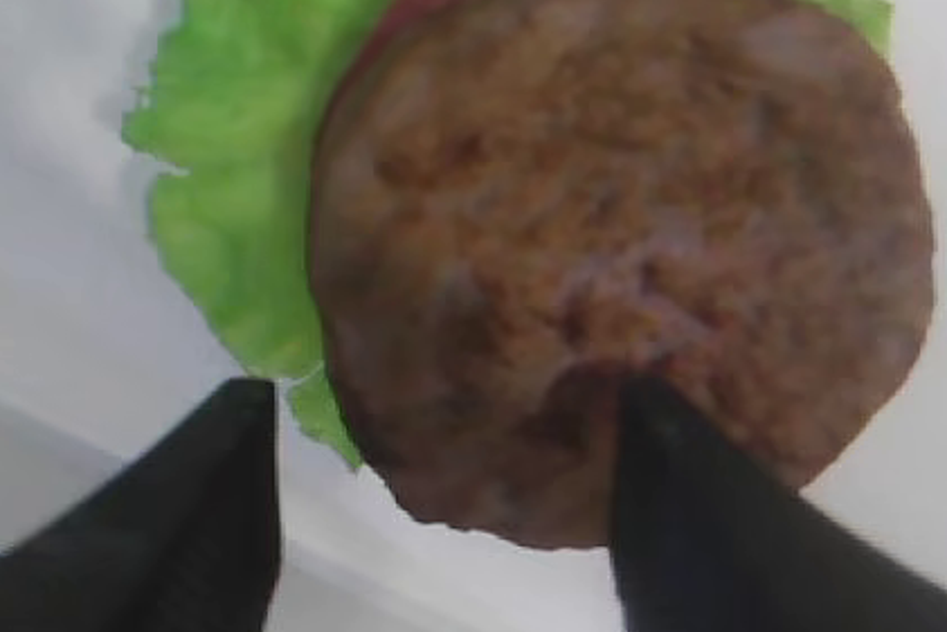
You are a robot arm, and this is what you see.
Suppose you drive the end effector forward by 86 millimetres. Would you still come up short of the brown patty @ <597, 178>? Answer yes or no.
No

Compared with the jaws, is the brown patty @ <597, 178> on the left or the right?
right

